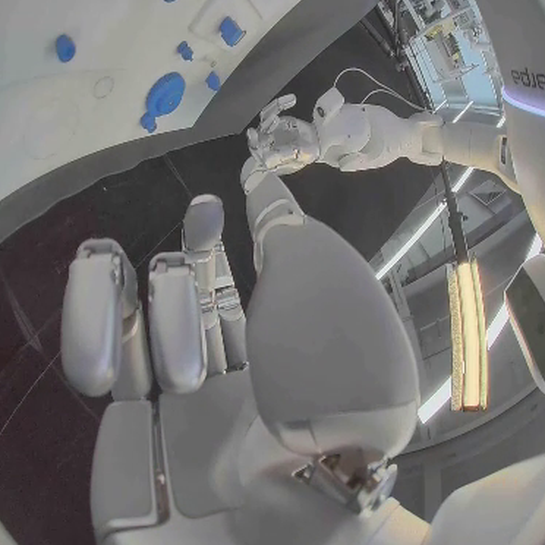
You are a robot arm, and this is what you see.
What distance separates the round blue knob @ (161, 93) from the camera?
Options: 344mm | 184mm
184mm
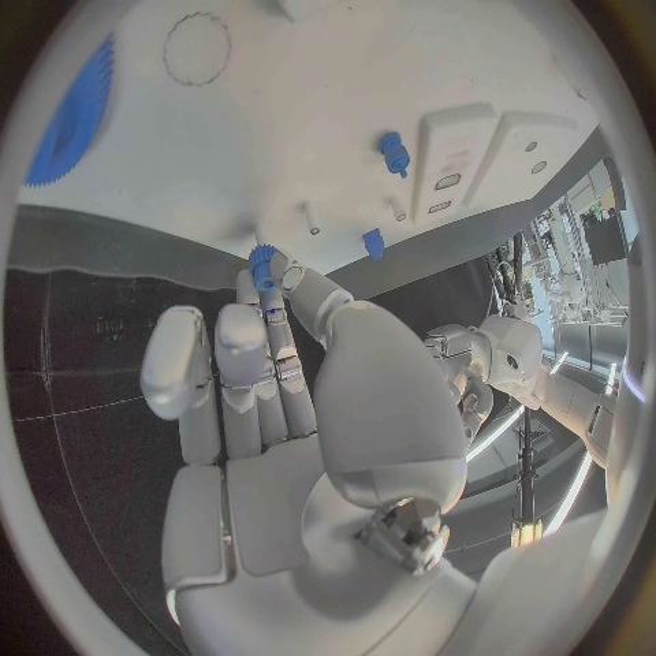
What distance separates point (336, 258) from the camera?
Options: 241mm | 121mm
241mm
